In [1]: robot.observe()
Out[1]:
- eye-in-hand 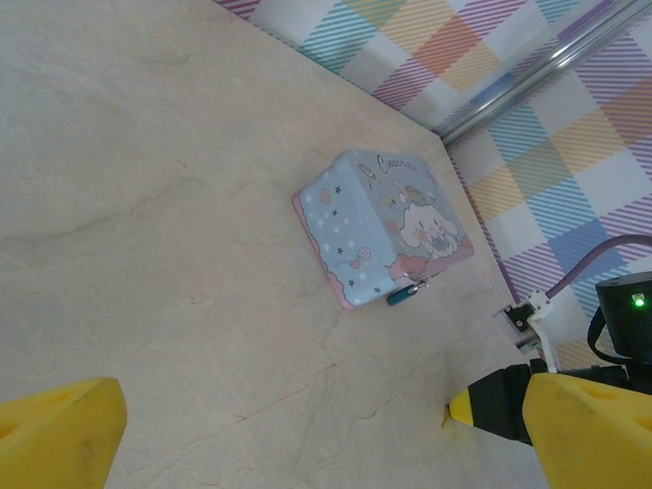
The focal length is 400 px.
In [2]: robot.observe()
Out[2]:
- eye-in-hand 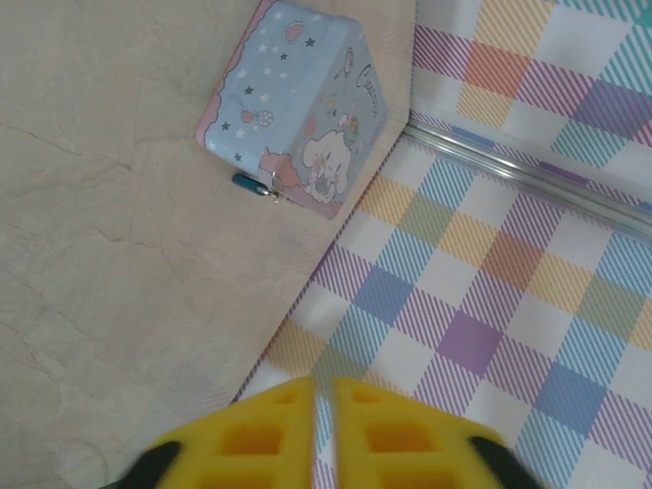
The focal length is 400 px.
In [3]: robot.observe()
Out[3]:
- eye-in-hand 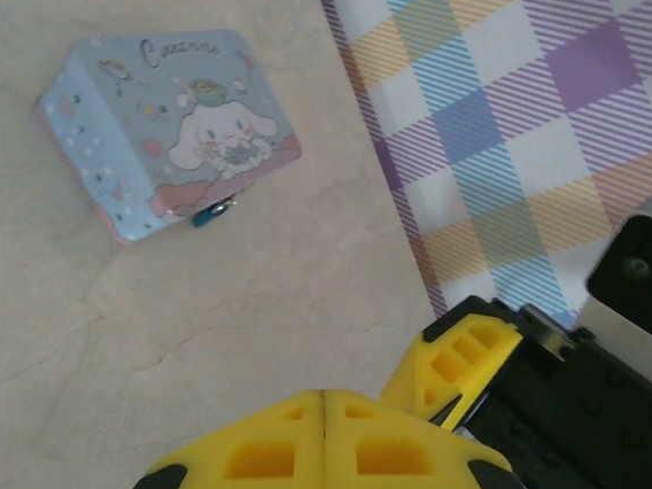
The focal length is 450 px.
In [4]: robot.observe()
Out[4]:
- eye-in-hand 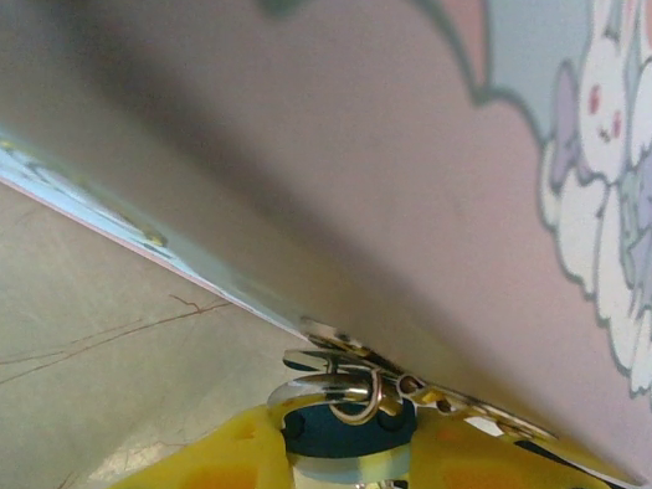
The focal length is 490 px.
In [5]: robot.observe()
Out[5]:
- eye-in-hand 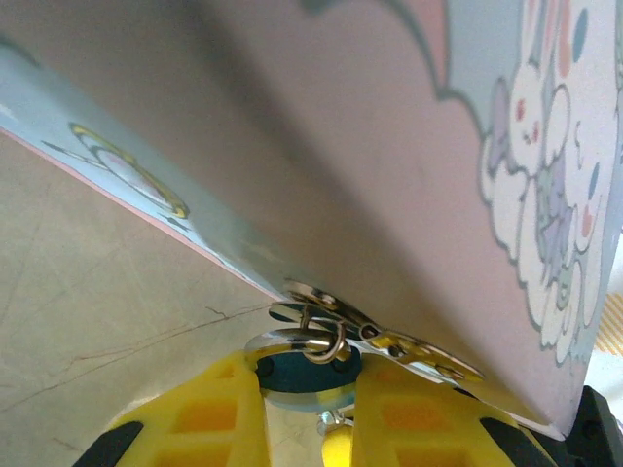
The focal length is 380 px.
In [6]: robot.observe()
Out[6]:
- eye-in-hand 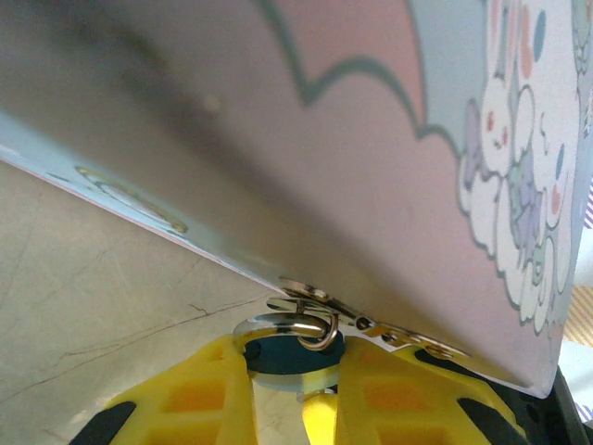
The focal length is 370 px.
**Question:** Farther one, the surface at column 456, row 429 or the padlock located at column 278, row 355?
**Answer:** The padlock located at column 278, row 355

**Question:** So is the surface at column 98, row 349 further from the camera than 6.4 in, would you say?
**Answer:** No

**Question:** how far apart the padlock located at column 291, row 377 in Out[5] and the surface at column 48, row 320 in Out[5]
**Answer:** Around 2.0 in

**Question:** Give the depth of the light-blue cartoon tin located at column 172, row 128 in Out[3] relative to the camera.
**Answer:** Around 12.4 in

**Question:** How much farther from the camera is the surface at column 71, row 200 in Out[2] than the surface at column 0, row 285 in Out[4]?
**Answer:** 6.2 in

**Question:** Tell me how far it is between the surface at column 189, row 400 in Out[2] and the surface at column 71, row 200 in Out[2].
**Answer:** Around 14.2 in

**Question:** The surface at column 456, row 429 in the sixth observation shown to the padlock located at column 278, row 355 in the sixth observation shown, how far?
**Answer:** Around 1.6 in

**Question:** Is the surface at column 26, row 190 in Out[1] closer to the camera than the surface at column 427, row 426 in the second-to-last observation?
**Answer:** No

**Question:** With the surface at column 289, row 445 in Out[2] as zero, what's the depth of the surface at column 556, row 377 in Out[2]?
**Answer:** Around 23.9 in

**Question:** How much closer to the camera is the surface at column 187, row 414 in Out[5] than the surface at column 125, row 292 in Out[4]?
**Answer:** 0.8 in

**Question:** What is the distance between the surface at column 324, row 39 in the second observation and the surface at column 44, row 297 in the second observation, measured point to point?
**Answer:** Around 9.8 in

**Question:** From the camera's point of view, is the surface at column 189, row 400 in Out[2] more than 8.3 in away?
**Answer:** Yes

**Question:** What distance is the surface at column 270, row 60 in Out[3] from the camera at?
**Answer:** Around 22.1 in

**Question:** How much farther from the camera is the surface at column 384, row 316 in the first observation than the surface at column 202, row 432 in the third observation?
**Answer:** 2.3 in

